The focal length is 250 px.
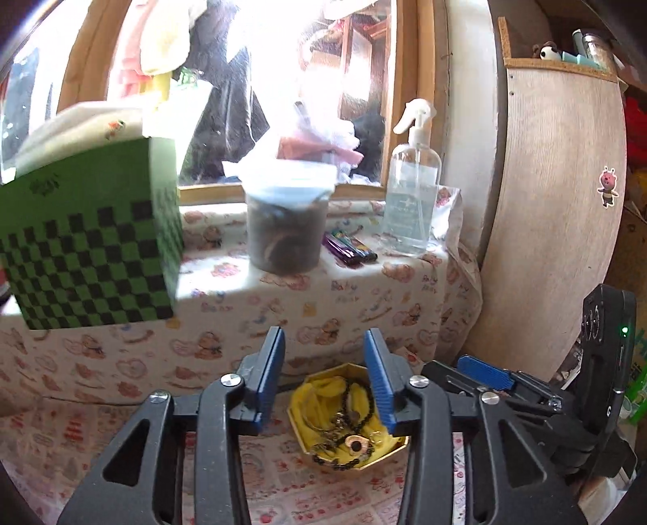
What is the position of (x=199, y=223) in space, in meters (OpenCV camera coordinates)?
(-0.145, -0.055, 0.265)

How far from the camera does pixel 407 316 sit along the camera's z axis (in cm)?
32.7

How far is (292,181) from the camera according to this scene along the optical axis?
8.08 inches

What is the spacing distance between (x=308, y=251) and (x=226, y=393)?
0.19m

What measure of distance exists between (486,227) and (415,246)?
0.438 ft

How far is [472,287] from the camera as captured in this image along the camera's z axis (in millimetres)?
349

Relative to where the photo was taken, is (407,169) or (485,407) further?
(407,169)

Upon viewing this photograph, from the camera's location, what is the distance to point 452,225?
0.32 m

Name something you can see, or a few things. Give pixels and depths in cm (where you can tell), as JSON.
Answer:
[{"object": "clear spray bottle", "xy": [413, 194]}, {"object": "black bead bracelet", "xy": [348, 398]}, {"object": "white lid", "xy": [288, 173], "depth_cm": 20.3}, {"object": "green checkered box", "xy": [89, 250]}, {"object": "gold octagonal box", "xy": [394, 446], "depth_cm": 17.9}]

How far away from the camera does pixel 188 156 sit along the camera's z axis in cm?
50.3

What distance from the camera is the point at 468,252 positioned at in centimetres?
35.0

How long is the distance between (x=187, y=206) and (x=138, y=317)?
0.17 m

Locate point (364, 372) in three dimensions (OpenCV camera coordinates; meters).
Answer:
(0.048, 0.116, 0.260)

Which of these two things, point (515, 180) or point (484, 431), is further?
point (515, 180)

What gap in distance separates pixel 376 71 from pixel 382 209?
56.3cm

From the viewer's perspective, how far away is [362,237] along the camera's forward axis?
0.35 metres

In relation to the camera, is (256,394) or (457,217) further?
(457,217)

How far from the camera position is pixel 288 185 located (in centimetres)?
20.5
